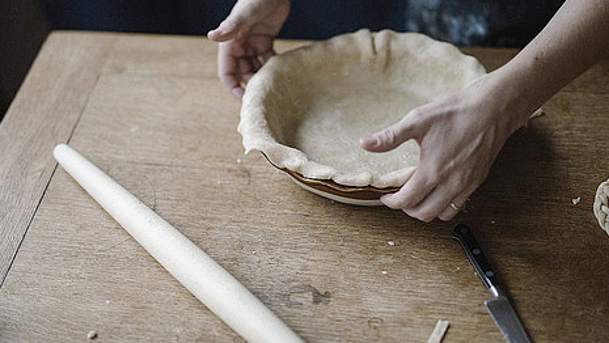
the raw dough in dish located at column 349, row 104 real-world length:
10.5 in.
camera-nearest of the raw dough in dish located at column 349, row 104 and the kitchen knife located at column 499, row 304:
The kitchen knife.
